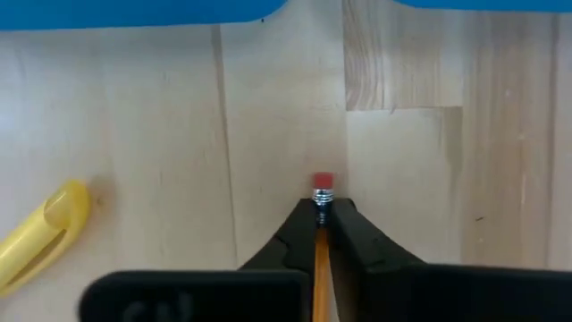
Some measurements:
Q: how much sideways and how much vertical for the gripper to target the red eraser
Measure in centimetres. A rough figure will do.
A: right 0 and up 2
Q: my fingertips and the yellow marker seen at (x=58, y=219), less than 6 centimeters apart? Answer yes or no.
A: no
